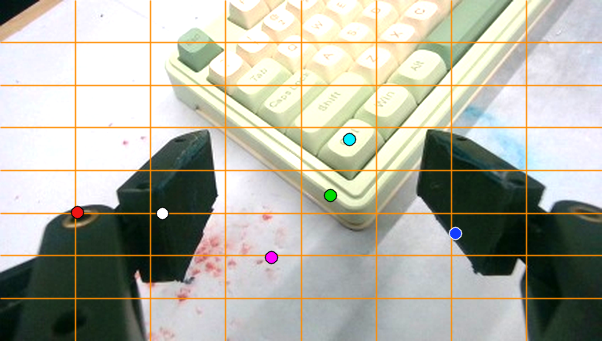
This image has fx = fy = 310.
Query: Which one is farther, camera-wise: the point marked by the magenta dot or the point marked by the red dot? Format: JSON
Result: {"value": "point marked by the magenta dot"}
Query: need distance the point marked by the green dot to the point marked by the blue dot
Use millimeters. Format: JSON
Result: {"value_mm": 47}
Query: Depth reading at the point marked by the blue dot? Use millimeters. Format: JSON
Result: {"value_mm": 91}
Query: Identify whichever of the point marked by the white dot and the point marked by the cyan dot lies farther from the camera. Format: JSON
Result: {"value": "point marked by the cyan dot"}
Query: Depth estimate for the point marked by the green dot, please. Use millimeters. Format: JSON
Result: {"value_mm": 122}
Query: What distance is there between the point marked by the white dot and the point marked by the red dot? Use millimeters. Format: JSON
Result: {"value_mm": 20}
